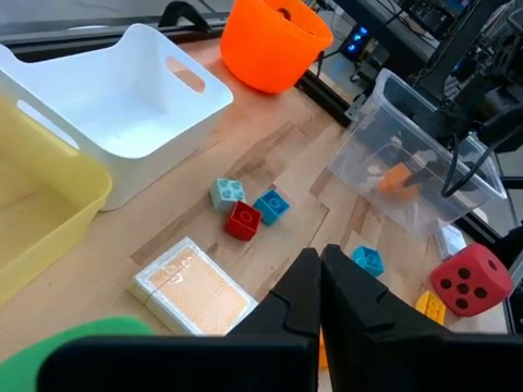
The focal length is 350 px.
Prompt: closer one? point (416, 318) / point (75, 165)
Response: Point (416, 318).

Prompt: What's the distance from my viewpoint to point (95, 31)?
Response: 0.459 m.

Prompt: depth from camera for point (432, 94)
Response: 0.628 m.

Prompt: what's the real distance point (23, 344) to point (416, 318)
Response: 0.261 m.

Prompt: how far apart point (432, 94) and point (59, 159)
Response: 0.605 m.

